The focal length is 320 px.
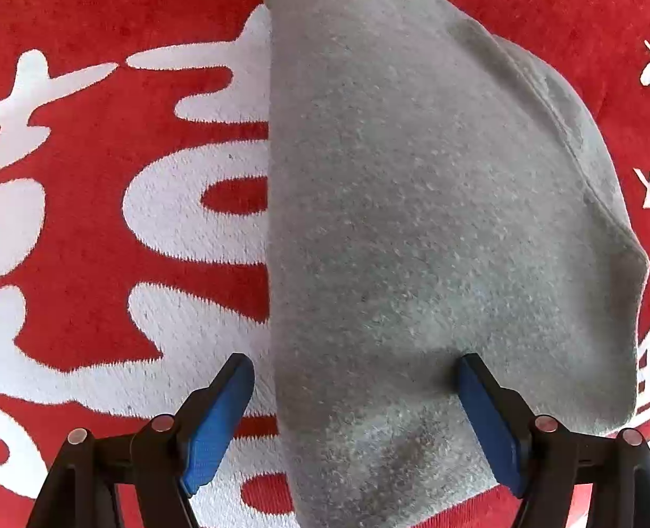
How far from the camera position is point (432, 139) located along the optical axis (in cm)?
10.8

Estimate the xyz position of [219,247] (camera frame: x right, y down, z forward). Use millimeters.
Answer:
(-45, -7, 135)

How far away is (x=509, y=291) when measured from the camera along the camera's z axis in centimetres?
11.0

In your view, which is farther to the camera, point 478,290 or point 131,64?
point 131,64

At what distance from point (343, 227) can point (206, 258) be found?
2.61 inches

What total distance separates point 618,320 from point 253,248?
0.638 ft

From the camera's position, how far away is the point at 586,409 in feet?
0.36

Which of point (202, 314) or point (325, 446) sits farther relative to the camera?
point (202, 314)

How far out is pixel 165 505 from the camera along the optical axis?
4.6 centimetres

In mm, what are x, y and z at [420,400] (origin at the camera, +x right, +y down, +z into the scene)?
(31, 46, 98)

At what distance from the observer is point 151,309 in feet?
0.41

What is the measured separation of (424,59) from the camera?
0.12 meters

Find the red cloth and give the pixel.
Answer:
[89, 8]

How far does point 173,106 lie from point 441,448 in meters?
0.21

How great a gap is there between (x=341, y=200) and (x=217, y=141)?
85 mm

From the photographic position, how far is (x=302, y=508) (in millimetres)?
89

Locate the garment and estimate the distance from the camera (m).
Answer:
[419,228], 0.102 m

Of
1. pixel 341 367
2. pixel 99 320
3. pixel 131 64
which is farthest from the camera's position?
pixel 131 64

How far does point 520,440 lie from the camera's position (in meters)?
0.06

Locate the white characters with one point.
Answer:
(36, 208)
